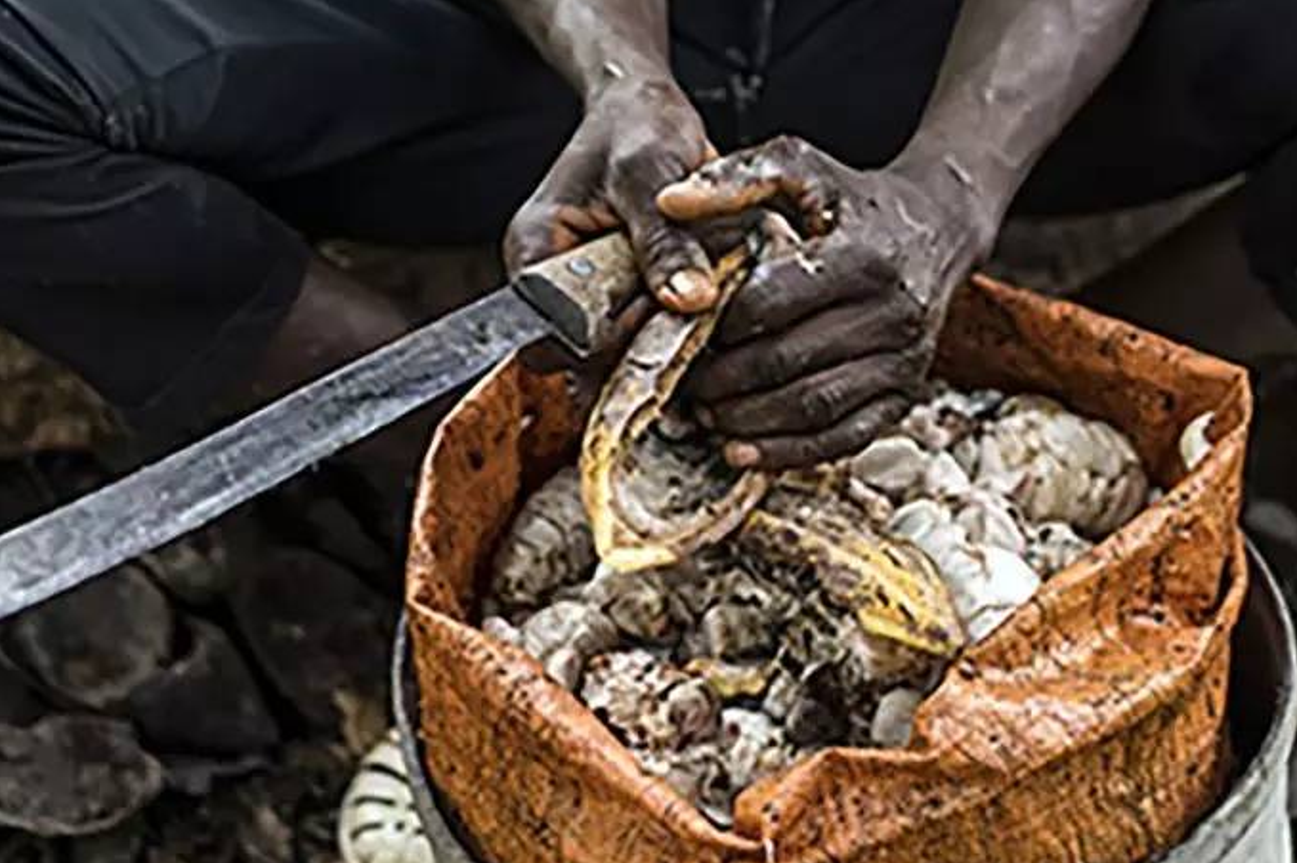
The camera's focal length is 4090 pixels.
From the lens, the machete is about 153 centimeters away.
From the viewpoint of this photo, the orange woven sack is 159 centimeters away.
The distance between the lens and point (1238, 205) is 204 centimeters.
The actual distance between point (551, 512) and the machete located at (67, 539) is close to 31 centimeters.
